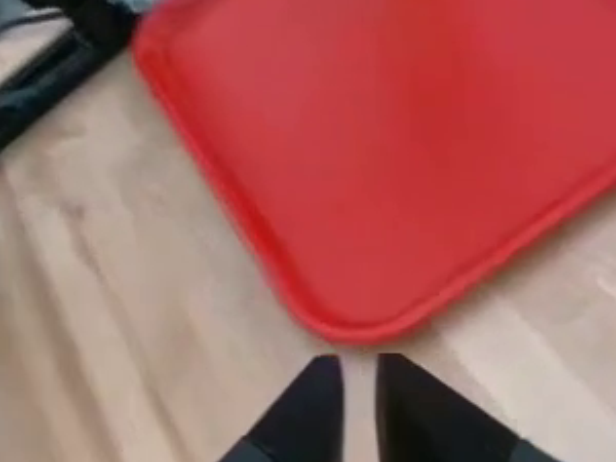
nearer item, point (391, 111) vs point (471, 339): Point (471, 339)
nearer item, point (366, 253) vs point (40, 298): Point (366, 253)
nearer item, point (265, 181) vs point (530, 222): Point (530, 222)
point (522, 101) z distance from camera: 0.492 m
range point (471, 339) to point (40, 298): 0.373 m
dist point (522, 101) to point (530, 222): 0.112 m
